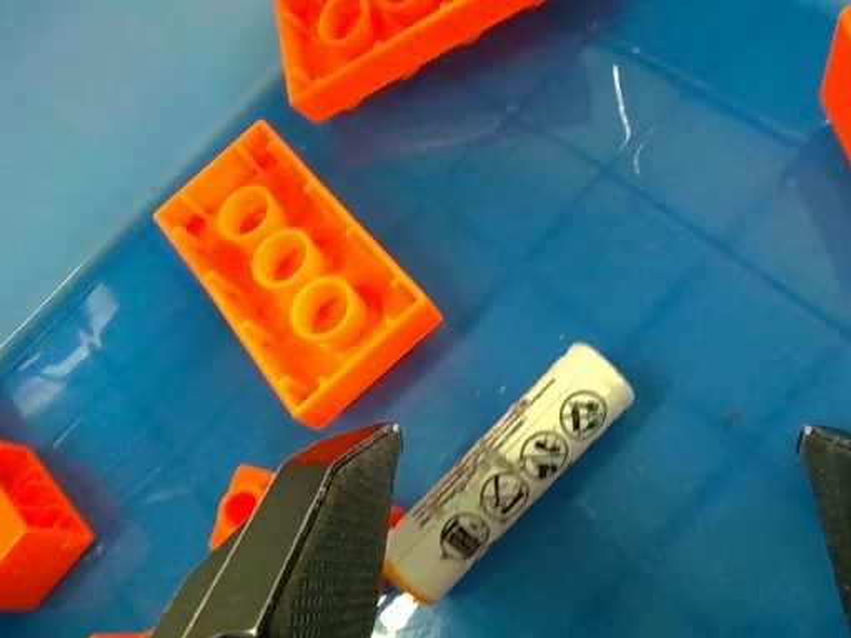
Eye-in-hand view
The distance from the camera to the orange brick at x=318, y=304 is 130 mm.
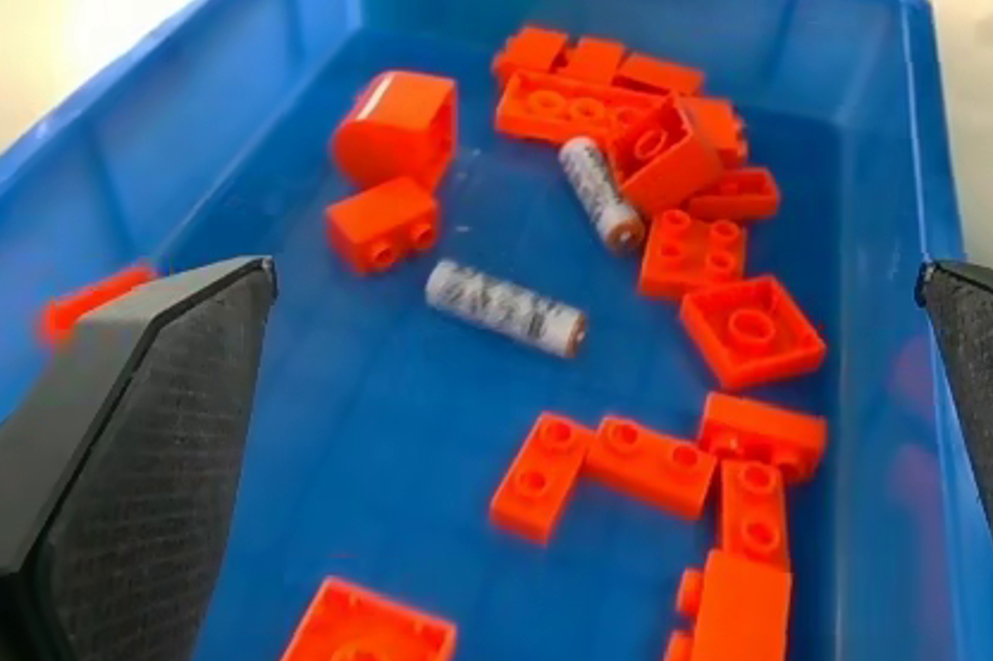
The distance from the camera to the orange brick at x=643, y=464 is 228 mm.
